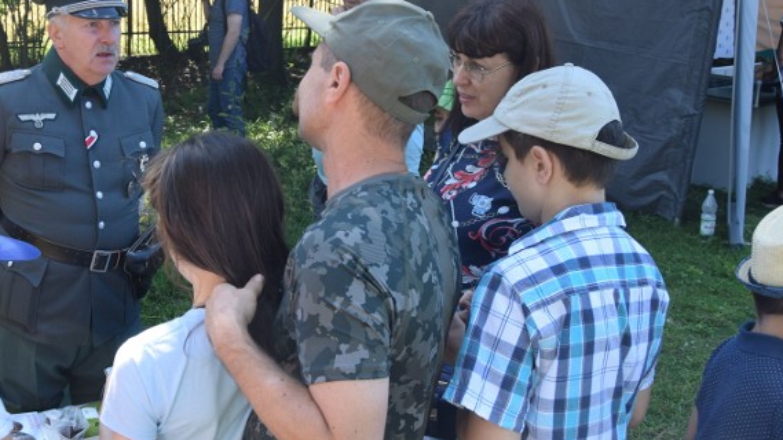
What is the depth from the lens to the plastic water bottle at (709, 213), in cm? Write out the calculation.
Edges: (711, 189), (706, 237)
Actual size across the view ≈ 33.2 cm
Apparent size = sqrt((711 - 706)^2 + (237 - 189)^2) = 48 px
Focal length ≈ 890 px
Distance from the camera = focal length * actual size / apparent size = 890 * 33.2 / 48 = 615.6 cm
